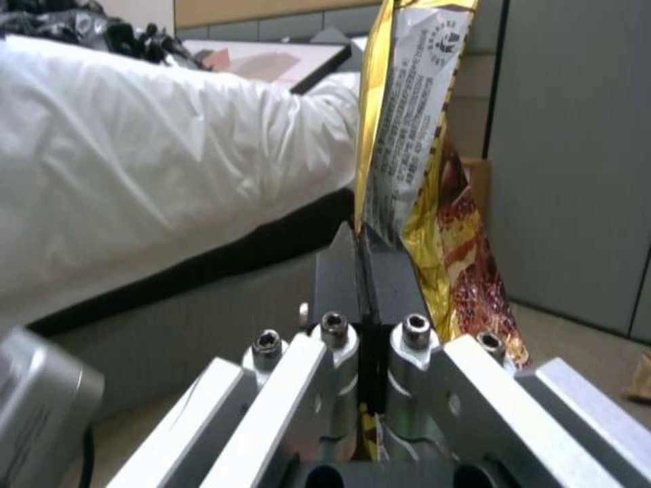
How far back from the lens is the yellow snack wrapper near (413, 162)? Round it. 13 cm
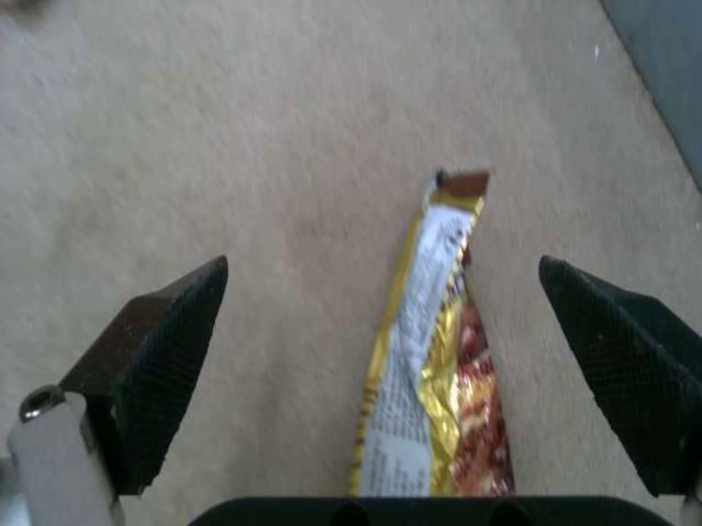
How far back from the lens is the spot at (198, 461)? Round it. 17 cm
